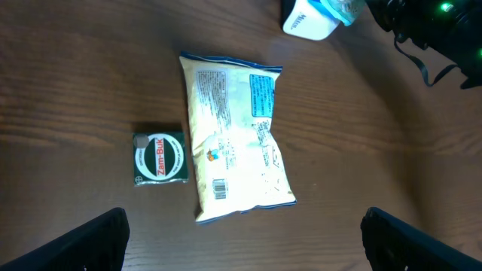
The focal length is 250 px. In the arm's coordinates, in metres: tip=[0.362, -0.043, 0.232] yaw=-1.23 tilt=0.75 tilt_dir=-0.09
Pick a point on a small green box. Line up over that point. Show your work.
Small green box: pixel (160, 147)
Going straight down, the gripper lands at: (174, 197)
Gap right in the picture ≈ -0.023 m
Gap up in the picture ≈ 0.060 m
Picture right, in the arm's axes = (cos(yaw), sin(yaw)) = (cos(-1.23), sin(-1.23)) = (0.334, -0.942)
Picture up, in the arm's axes = (-sin(yaw), cos(yaw)) = (0.942, 0.334)
Move = gap right × picture right + gap up × picture up = -0.023 × (0.334, -0.942) + 0.060 × (0.942, 0.334) = (0.049, 0.042) m
Target = tip + move = (0.362, -0.043) + (0.049, 0.042) = (0.411, -0.001) m
Length of the move = √(0.049² + 0.042²) = 0.065 m
Lined up already (within 0.02 m)? 0.065 ≥ 0.02, so no
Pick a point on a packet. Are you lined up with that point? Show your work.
Packet: pixel (242, 179)
Going straight down, the gripper lands at: (174, 197)
Gap right in the picture ≈ 0.075 m
Gap up in the picture ≈ 0.023 m
Picture right, in the arm's axes = (cos(yaw), sin(yaw)) = (cos(-1.23), sin(-1.23)) = (0.334, -0.942)
Picture up, in the arm's axes = (-sin(yaw), cos(yaw)) = (0.942, 0.334)
Move = gap right × picture right + gap up × picture up = 0.075 × (0.334, -0.942) + 0.023 × (0.942, 0.334) = (0.047, -0.063) m
Target = tip + move = (0.362, -0.043) + (0.047, -0.063) = (0.409, -0.106) m
Length of the move = √(0.047² + (-0.063)²) = 0.079 m
Lined up (within 0.02 m)? 0.079 ≥ 0.02, so no
